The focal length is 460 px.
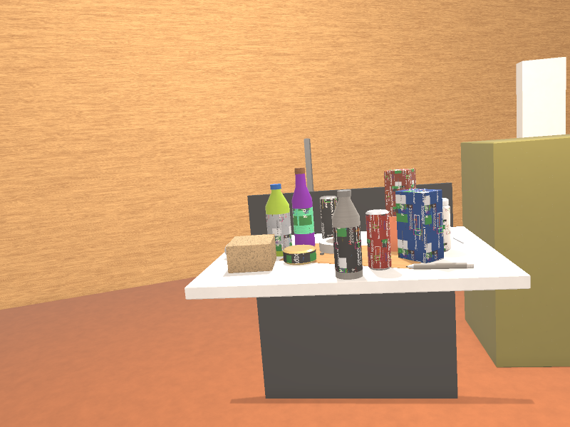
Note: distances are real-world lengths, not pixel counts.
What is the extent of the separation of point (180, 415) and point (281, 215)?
3.435ft

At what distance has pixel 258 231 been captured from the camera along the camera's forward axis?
1793 mm

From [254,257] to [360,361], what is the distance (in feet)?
2.999

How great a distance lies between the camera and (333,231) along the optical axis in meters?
1.013

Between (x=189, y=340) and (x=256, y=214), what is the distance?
1110mm

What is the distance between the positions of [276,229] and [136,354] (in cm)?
155.2

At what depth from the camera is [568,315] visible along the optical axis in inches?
75.65

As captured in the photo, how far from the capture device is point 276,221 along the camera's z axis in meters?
1.255

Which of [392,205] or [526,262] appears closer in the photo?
[392,205]

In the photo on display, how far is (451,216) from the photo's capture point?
66.43 inches

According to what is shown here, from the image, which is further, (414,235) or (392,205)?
(392,205)

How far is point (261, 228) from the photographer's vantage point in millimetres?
1790

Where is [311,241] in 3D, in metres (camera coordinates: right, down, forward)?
(0.076, 0.082, 1.357)

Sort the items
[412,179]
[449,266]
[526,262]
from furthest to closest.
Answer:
1. [526,262]
2. [412,179]
3. [449,266]

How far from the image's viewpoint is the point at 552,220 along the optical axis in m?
1.874

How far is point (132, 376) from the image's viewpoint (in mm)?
2183

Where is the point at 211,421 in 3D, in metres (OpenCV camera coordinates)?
(-0.277, 0.791, 1.763)
